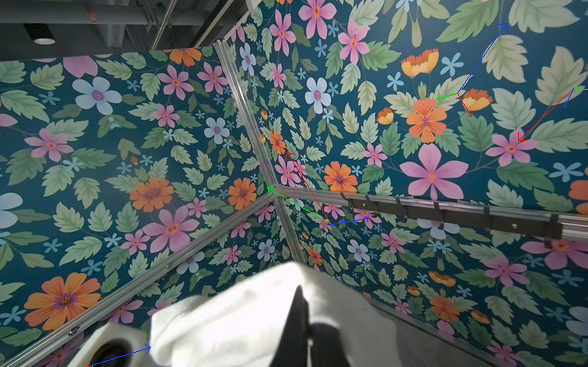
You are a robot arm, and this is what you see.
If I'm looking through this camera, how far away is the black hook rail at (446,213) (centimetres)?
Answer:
43.2 cm.
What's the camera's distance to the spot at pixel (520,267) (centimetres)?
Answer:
41.9 cm.
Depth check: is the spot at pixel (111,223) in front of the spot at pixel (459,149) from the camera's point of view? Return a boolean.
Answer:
False
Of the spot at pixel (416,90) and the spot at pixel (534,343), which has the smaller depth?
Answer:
The spot at pixel (416,90).
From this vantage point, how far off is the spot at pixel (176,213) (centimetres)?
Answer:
65.3 cm.
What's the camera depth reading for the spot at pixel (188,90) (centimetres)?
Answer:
66.6 cm.
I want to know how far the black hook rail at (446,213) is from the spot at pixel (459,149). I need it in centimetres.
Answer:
12.6 cm.
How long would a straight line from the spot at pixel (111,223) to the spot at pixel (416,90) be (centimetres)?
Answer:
79.8 cm.
